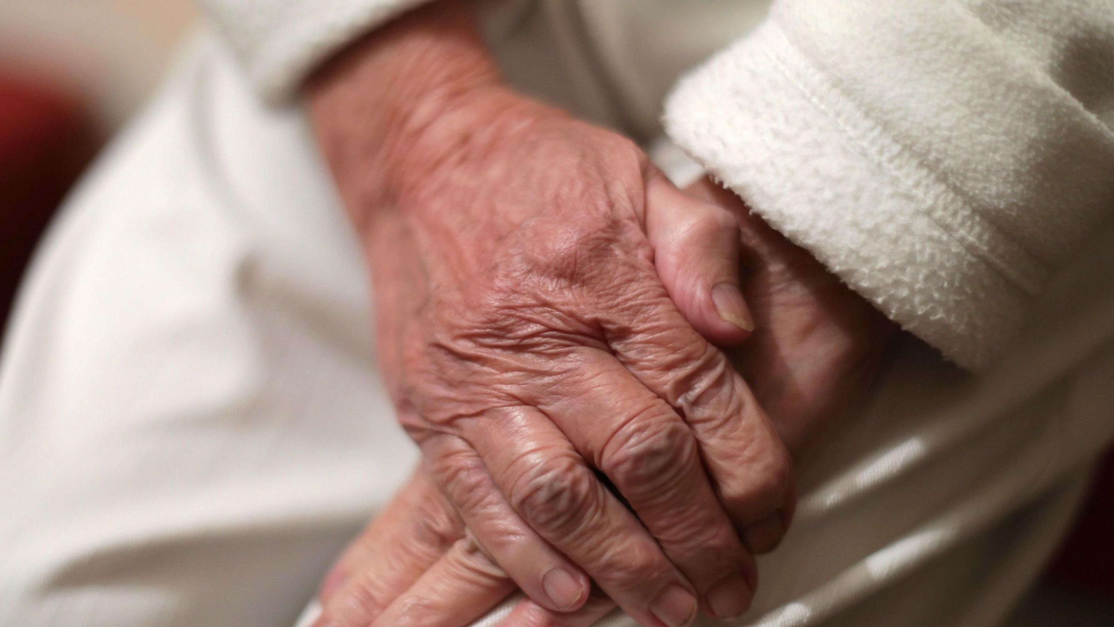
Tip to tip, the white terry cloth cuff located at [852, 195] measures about 13.0 centimeters.
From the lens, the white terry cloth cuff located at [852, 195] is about 29.9 centimeters away.
